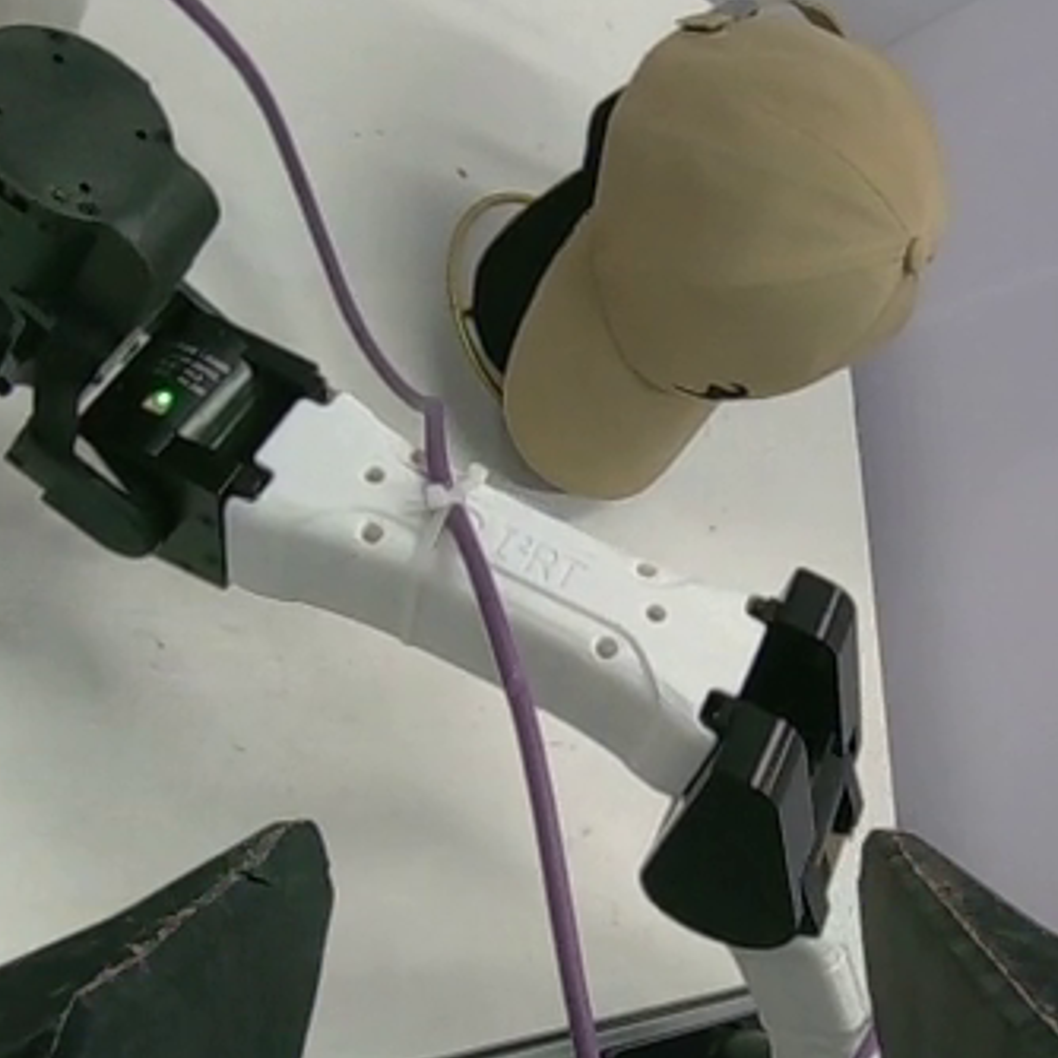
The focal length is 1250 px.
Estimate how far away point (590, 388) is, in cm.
63.8
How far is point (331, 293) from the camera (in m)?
0.627
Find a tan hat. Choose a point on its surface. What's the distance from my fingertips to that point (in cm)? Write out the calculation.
Where the fingertips would meet: pixel (590, 855), depth ~ 14.9 cm
Tan hat: pixel (723, 242), depth ~ 54.8 cm
Ahead = object depth - fingertip depth = 54.8 - 14.9 = 39.9 cm
Right of the fingertips ~ 4.5 cm
Down from the fingertips ~ -22.6 cm
Straight-line distance = sqrt(ahead**2 + right**2 + down**2) = sqrt(39.9**2 + 4.5**2 + (-22.6)**2) = 46.1 cm
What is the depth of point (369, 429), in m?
0.421
